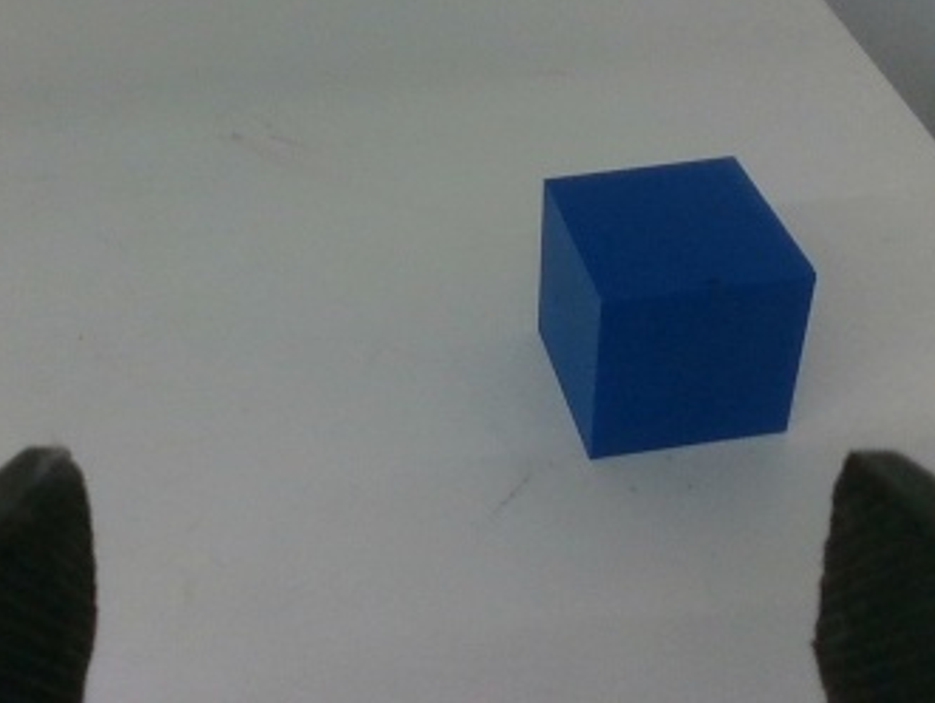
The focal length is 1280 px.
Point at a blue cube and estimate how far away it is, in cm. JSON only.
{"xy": [672, 299], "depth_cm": 28.7}
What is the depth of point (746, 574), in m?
0.286
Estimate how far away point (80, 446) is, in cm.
32.2
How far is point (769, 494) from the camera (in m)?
0.304
